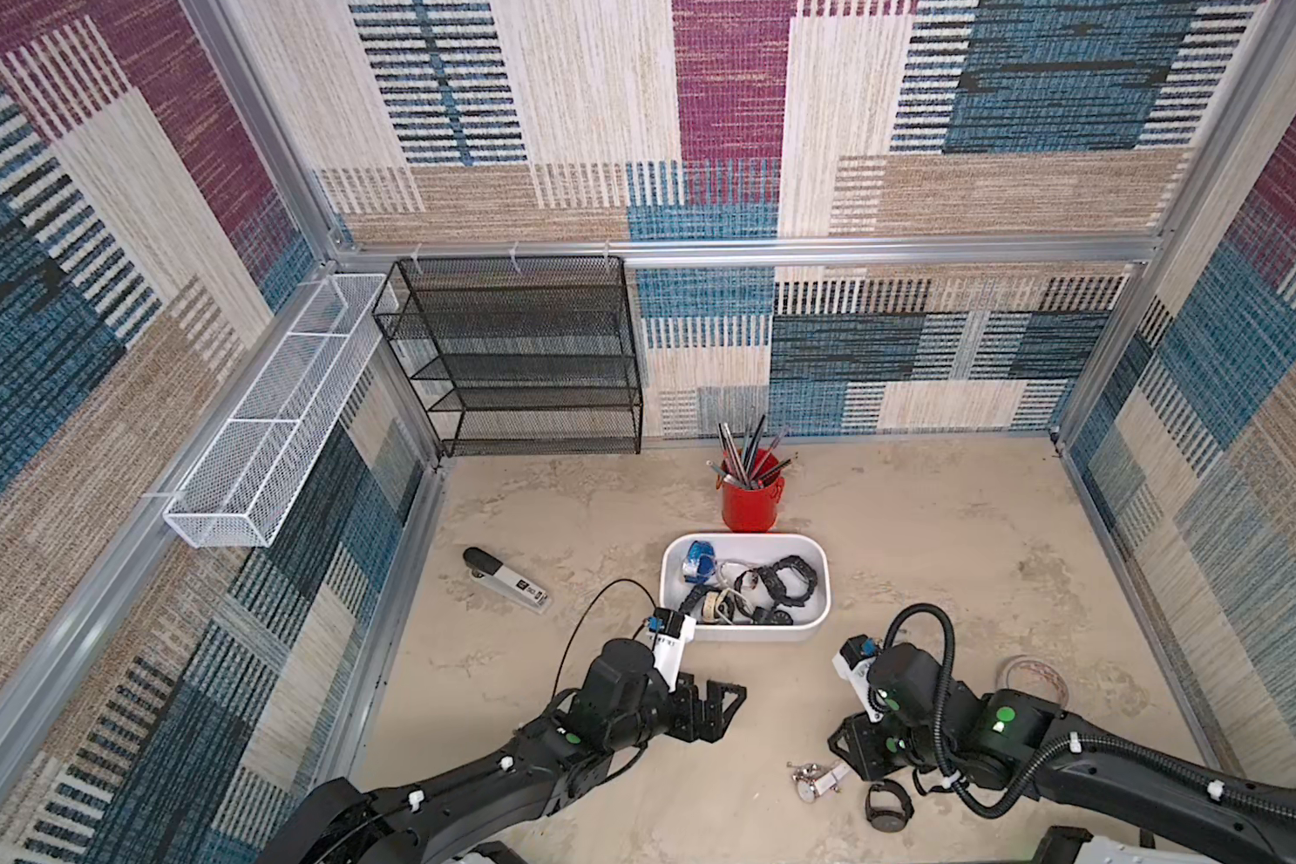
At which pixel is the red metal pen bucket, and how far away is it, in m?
(751, 479), 1.068 m
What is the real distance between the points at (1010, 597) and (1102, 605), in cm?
13.8
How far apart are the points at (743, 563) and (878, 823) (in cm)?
40.5
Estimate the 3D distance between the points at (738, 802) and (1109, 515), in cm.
80.2
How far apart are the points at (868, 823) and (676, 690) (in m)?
0.296
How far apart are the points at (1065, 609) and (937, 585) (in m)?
0.191
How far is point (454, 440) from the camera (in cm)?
112.6
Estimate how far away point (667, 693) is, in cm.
76.4
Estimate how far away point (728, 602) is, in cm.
99.3
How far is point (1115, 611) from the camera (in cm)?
101.5
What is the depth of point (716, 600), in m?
0.958
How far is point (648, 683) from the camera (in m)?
0.691
